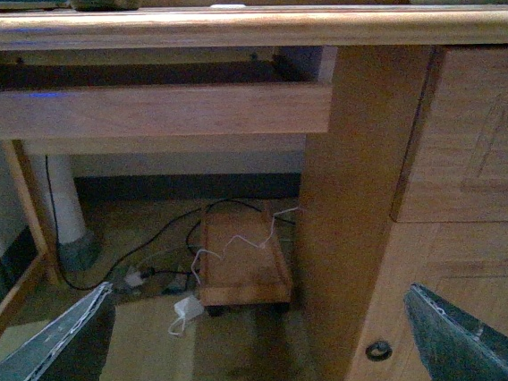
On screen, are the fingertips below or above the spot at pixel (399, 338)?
above

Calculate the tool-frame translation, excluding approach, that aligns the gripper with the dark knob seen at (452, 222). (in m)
right by 0.268, down by 0.154

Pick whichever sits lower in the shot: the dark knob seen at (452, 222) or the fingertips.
the fingertips

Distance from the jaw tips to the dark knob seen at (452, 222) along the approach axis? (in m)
0.299

